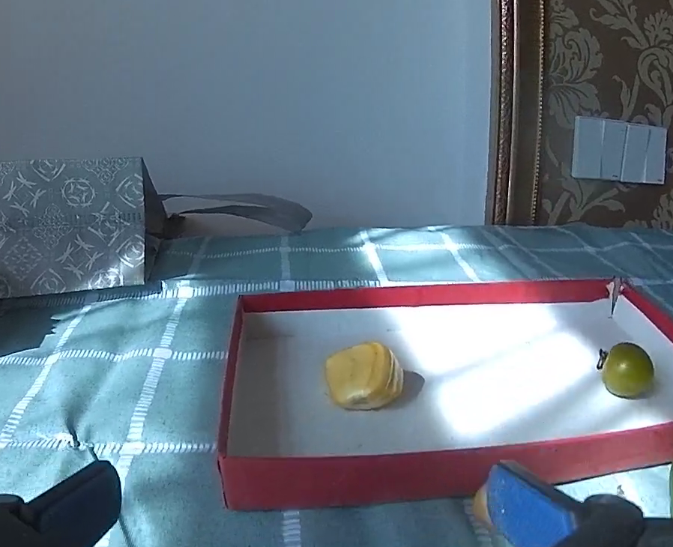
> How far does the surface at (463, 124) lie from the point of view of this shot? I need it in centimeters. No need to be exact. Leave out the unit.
78
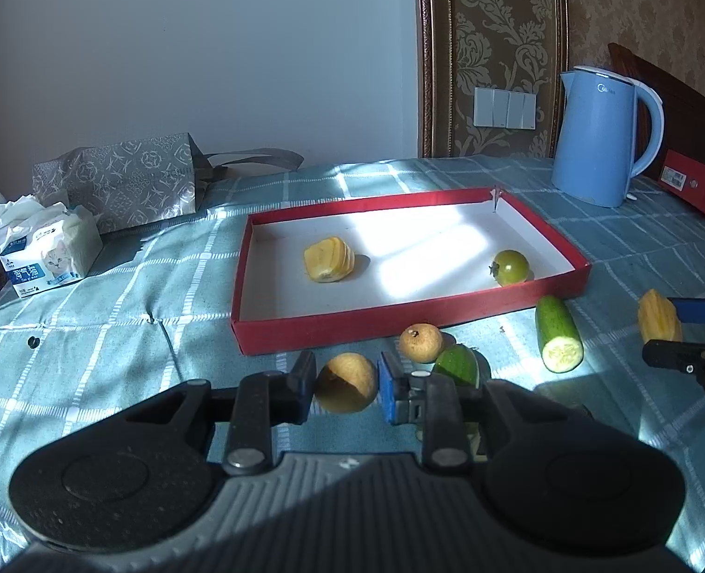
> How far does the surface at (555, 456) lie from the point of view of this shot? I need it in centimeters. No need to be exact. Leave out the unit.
6
